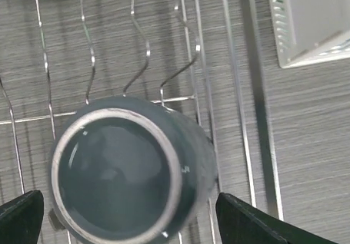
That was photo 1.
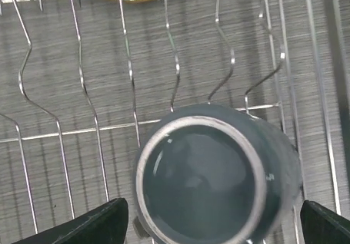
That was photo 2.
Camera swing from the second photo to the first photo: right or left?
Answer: right
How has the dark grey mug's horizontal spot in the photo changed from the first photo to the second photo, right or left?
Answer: right
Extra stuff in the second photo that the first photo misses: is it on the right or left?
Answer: left
